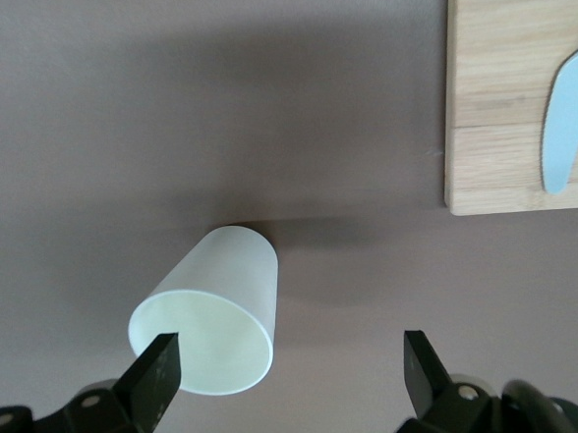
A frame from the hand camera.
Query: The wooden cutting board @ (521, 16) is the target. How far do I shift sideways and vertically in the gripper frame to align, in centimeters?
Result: 11.0 cm to the right, 14.5 cm up
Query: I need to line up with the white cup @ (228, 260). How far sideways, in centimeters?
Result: 3.8 cm to the left
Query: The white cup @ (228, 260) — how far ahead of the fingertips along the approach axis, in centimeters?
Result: about 5.2 cm
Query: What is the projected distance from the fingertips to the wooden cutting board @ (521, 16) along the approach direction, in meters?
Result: about 0.033 m
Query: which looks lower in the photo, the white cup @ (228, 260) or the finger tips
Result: the finger tips
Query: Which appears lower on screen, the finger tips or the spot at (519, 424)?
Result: the spot at (519, 424)
